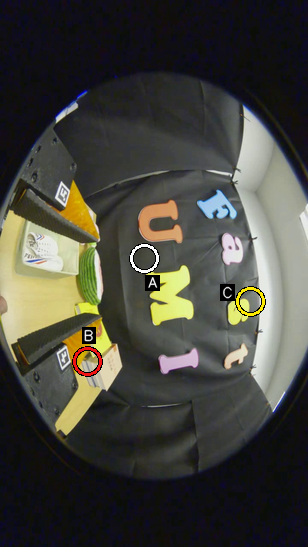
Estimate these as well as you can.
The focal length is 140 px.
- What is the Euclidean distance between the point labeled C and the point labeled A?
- 1031 millimeters
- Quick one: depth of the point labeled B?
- 479 millimeters
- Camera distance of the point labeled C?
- 826 millimeters
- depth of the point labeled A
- 871 millimeters
